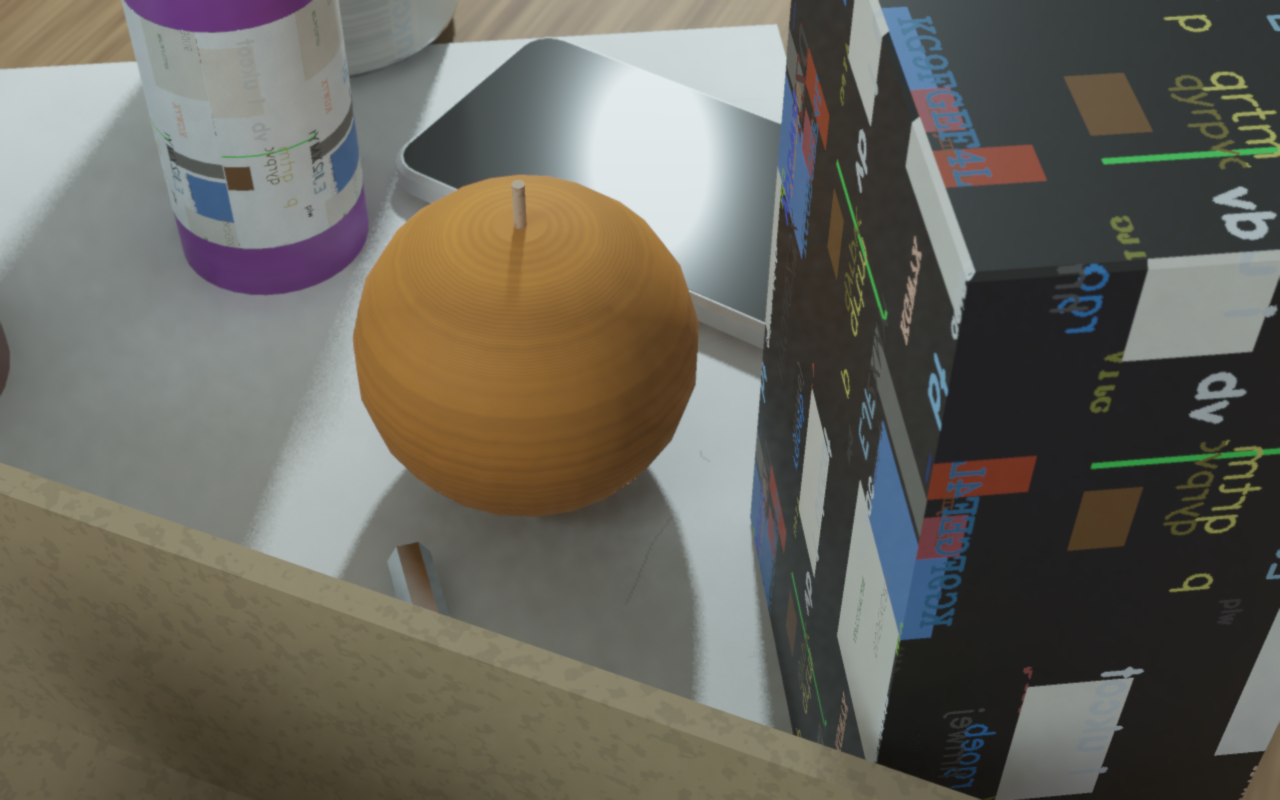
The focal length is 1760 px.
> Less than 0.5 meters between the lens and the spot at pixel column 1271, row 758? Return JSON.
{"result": true}
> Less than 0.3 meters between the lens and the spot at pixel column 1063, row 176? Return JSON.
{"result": true}
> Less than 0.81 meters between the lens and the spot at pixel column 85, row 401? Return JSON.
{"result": true}
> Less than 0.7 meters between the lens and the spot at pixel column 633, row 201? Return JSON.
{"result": true}
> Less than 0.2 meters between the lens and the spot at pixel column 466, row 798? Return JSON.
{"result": false}
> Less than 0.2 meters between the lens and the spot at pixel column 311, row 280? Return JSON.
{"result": false}
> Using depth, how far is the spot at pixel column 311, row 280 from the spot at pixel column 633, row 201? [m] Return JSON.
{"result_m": 0.081}
